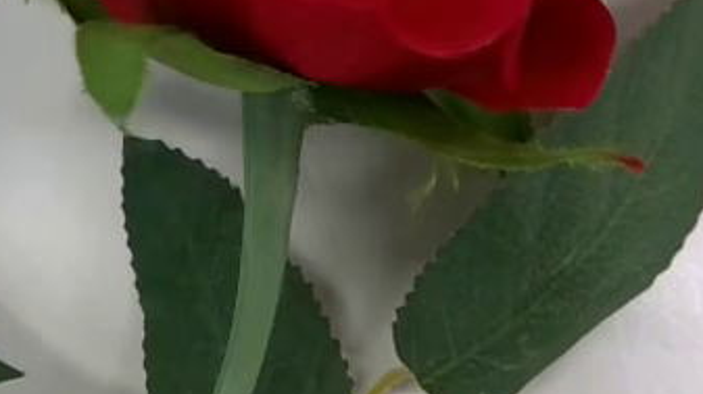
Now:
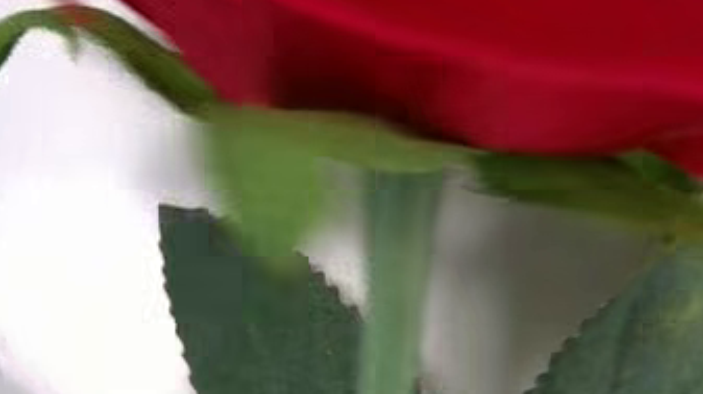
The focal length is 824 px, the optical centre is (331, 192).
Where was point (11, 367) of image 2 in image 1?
out of view
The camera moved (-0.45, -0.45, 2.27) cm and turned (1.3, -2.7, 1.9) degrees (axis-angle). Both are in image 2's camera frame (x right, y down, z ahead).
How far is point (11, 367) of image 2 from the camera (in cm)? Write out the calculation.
Same point in image 1: out of view, so can't triangulate
Estimated depth ~ 11.6 cm
